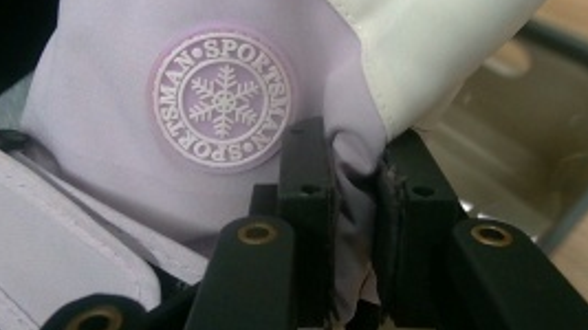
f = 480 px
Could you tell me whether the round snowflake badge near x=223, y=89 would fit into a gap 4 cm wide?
yes

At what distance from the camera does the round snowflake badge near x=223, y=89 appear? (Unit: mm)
92 mm

